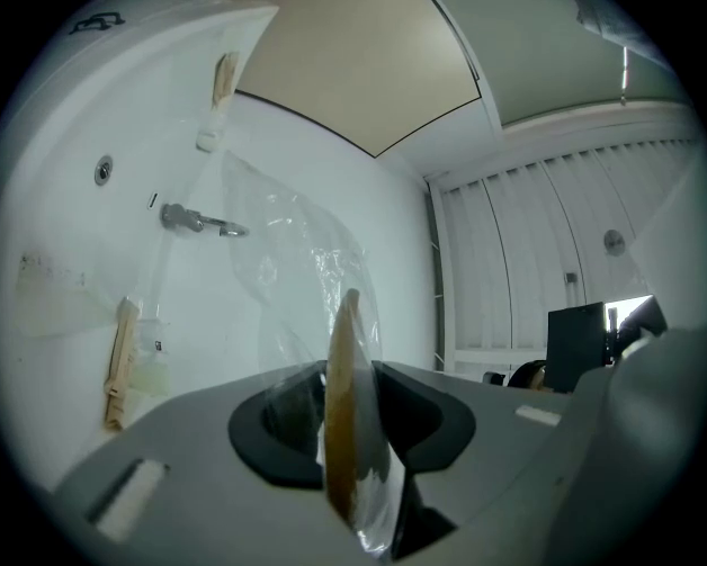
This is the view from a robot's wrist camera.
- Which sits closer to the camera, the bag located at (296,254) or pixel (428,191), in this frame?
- The bag located at (296,254).
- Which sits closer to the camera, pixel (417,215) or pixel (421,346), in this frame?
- Pixel (421,346).
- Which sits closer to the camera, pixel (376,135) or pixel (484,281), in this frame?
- Pixel (376,135).
